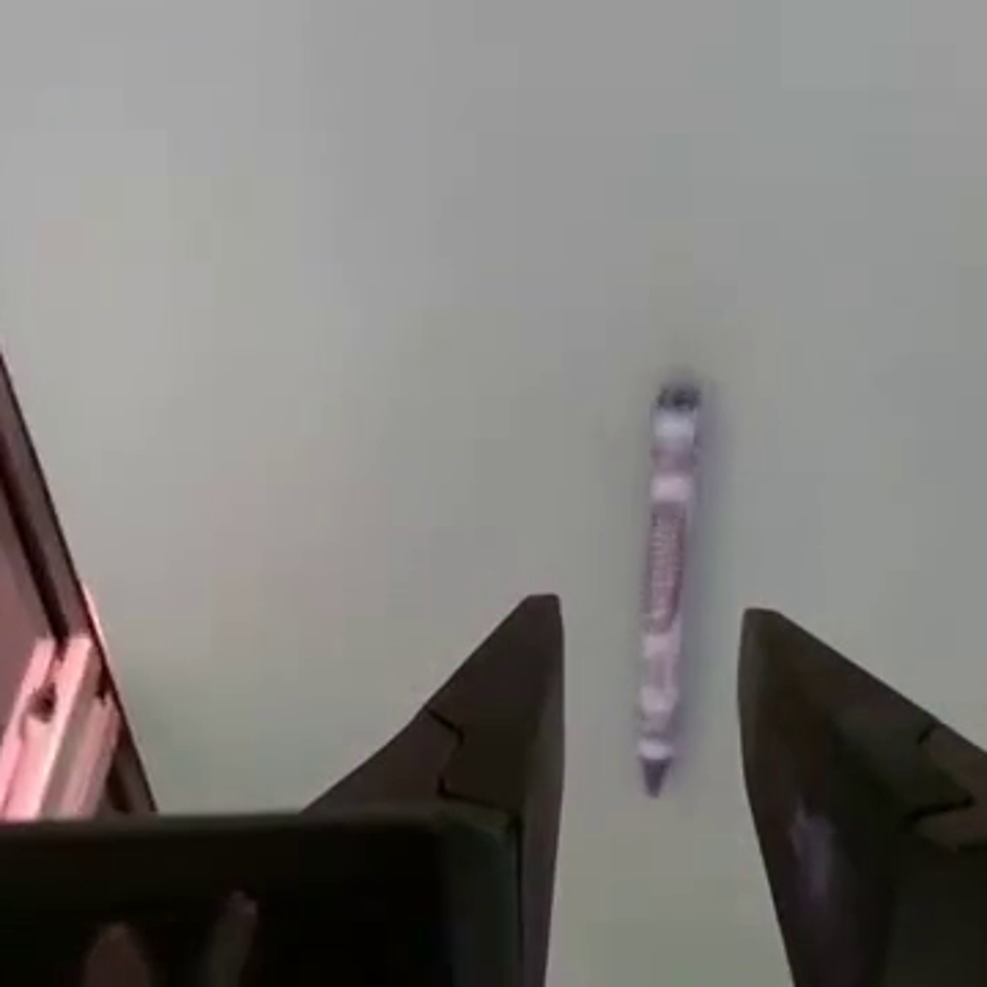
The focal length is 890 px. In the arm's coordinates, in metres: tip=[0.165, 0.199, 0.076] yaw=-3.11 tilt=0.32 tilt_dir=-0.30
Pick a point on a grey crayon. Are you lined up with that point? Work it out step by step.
Grey crayon: at (662, 579)
Where the gripper would land: (745, 501)
Error right in the image ~ -0.017 m
Error up in the image ~ -0.017 m
Image right, in the arm's axes = (cos(yaw), sin(yaw)) = (cos(-3.11), sin(-3.11)) = (-1.000, -0.032)
Image up, in the arm's axes = (-sin(yaw), cos(yaw)) = (0.032, -1.000)
Move = error right * image right + error up * image up = -0.017 * (-1.000, -0.032) + (-0.017) * (0.032, -1.000) = (0.016, 0.018) m
New position = tip + move = (0.165, 0.199) + (0.016, 0.018) = (0.181, 0.217) m
Length of the move = sqrt(0.016**2 + 0.018**2) = 0.024 m
Lined up (within 0.02 m)? 0.024 >= 0.02, so no
